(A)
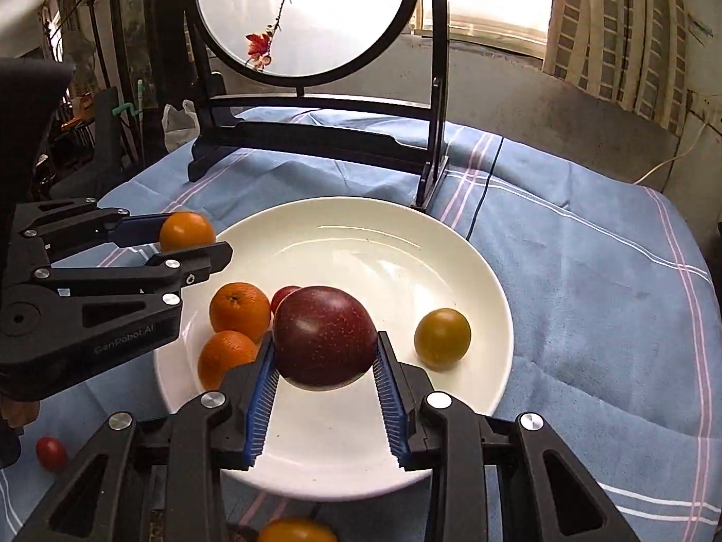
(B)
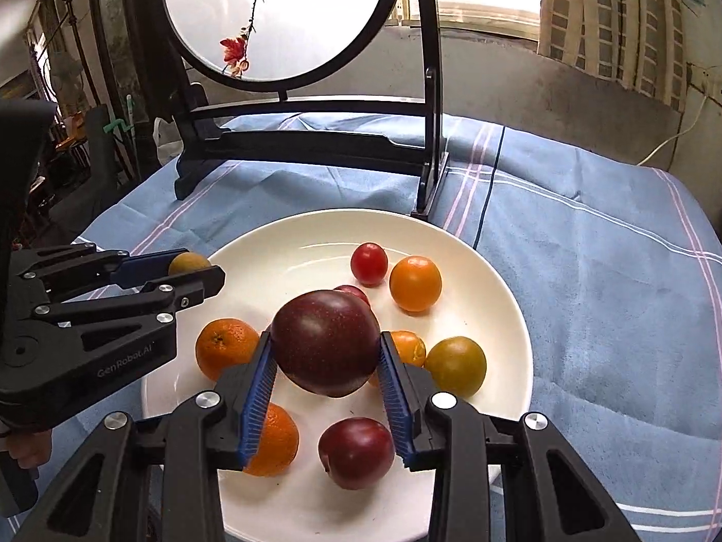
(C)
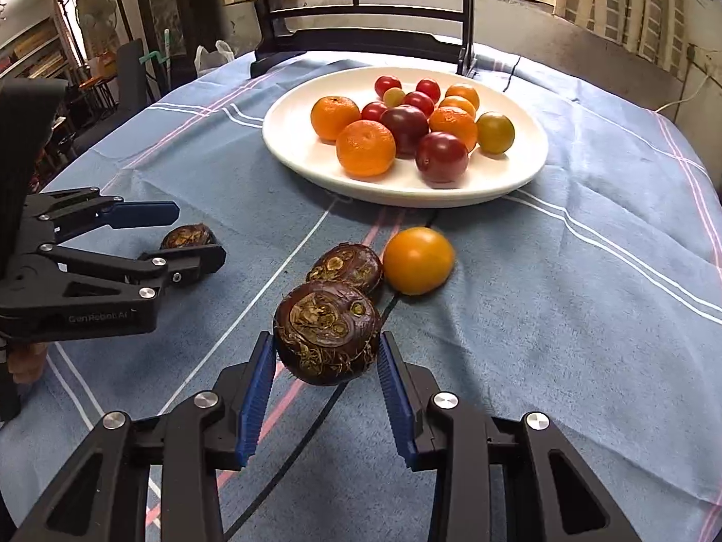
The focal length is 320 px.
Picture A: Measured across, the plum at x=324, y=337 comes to 0.036 m.
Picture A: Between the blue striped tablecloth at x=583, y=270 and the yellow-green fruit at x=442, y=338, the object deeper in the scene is the blue striped tablecloth.
